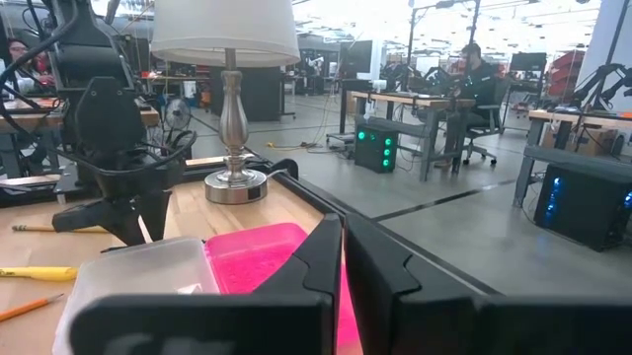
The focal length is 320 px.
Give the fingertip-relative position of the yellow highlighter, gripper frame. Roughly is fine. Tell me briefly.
Move the gripper 34 cm to the left, 19 cm down and 22 cm forward.

